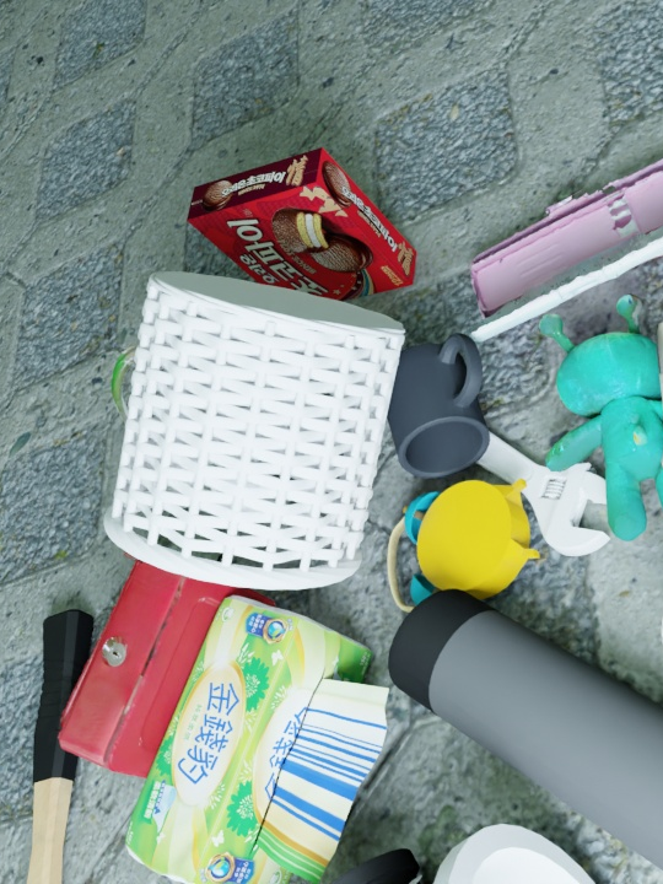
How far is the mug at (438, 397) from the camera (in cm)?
85.8
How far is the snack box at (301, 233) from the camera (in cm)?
98.7
